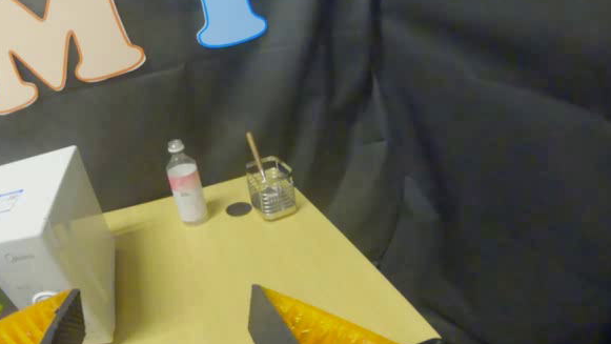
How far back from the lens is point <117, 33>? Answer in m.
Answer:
0.541 m.
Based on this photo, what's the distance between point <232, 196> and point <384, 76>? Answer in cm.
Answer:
52.0 cm.
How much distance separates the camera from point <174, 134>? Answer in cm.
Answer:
68.8 cm.
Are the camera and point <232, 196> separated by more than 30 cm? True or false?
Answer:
True.
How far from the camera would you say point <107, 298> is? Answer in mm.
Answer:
384 mm.
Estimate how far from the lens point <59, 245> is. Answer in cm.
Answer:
27.2 cm.
